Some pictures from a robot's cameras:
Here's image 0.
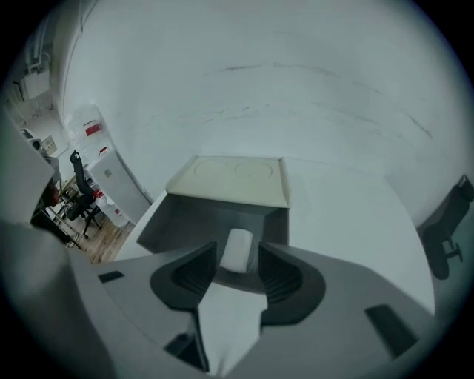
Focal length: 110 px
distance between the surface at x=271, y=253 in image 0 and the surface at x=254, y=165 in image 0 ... 0.183 m
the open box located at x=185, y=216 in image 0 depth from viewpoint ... 0.225 m
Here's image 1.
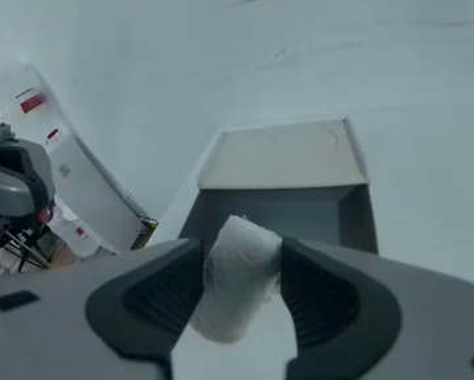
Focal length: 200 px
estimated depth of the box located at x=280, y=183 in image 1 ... 0.247 m
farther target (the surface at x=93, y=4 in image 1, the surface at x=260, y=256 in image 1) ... The surface at x=93, y=4 in image 1
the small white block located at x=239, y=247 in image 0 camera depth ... 0.143 m
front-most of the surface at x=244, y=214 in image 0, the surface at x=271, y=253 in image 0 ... The surface at x=271, y=253 in image 0
